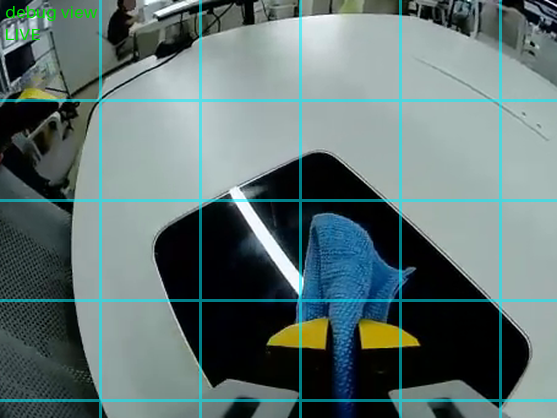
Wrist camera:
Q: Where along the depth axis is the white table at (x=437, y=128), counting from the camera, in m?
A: approximately 0.228 meters
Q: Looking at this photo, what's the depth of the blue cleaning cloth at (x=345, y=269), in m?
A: approximately 0.113 meters
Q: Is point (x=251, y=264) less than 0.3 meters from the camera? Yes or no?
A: yes
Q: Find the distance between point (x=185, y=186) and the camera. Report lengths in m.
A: approximately 0.204 meters
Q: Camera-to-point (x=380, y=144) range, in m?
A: approximately 0.214 meters
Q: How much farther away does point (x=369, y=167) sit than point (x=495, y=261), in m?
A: approximately 0.068 meters
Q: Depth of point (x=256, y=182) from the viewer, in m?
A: approximately 0.193 meters
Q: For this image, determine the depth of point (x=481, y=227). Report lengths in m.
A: approximately 0.148 meters
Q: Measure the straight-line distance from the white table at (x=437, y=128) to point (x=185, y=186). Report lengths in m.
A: approximately 0.255 meters
